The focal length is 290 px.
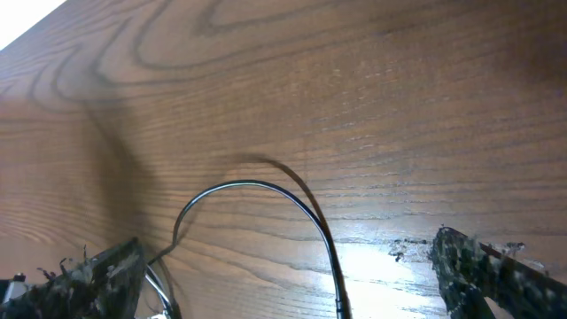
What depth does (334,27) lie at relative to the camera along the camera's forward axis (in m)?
0.21

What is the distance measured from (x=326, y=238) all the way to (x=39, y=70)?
508 mm

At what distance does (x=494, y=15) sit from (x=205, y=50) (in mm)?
221

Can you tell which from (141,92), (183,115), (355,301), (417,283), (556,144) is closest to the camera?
(556,144)

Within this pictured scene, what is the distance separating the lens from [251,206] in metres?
0.26

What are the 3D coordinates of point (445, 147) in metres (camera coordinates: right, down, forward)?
(0.103, -0.007, 0.180)

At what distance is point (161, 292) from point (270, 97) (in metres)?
0.28

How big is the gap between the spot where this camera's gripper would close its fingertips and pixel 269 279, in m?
0.18

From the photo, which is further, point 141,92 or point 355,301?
point 141,92

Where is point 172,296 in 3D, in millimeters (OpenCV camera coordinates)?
(-129, 165, 340)

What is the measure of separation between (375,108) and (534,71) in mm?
86

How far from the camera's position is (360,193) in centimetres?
21.0

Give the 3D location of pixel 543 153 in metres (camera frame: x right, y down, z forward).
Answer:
(0.144, -0.002, 0.156)

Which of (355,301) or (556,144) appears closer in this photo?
(556,144)

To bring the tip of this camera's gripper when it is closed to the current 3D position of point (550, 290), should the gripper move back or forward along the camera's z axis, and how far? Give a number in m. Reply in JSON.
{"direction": "back", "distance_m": 0.035}

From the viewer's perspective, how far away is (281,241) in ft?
0.82

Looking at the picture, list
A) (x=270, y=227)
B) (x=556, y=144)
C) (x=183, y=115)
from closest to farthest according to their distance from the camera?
(x=556, y=144) → (x=270, y=227) → (x=183, y=115)

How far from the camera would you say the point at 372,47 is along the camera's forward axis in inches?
7.65

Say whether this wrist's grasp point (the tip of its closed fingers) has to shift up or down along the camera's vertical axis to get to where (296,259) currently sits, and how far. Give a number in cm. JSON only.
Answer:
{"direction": "down", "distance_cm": 5.1}

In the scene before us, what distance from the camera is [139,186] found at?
34.6 cm

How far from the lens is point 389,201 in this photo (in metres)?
0.20

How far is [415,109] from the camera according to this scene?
18.6 centimetres

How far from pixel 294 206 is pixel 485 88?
15.3 centimetres

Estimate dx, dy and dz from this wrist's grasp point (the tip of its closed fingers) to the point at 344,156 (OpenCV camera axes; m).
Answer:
(0.047, -0.036, 0.119)

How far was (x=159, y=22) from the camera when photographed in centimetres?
29.6

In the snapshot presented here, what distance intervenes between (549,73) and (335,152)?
12.8cm

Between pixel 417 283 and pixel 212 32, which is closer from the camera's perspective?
pixel 417 283
